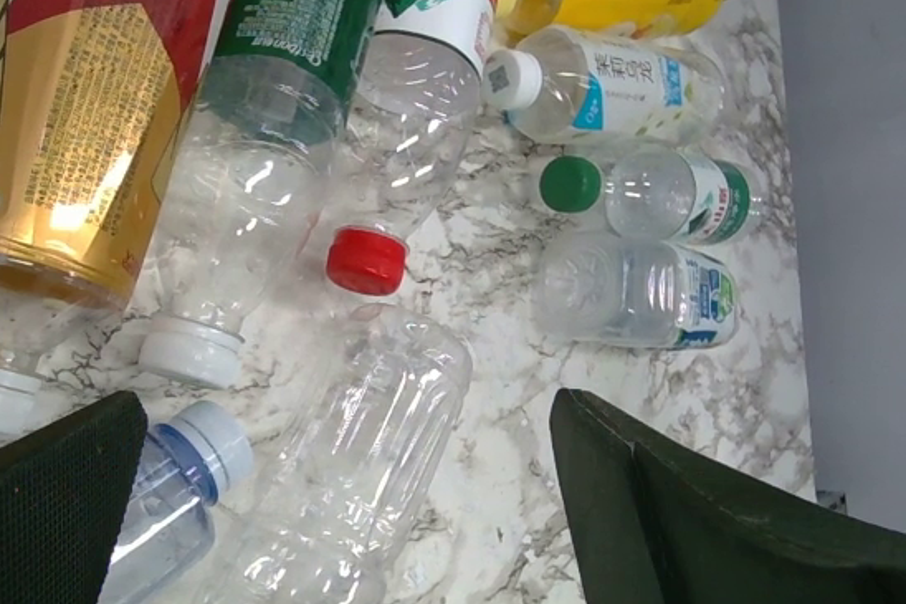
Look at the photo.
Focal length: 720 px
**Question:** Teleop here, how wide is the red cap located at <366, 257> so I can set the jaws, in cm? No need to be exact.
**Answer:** 3

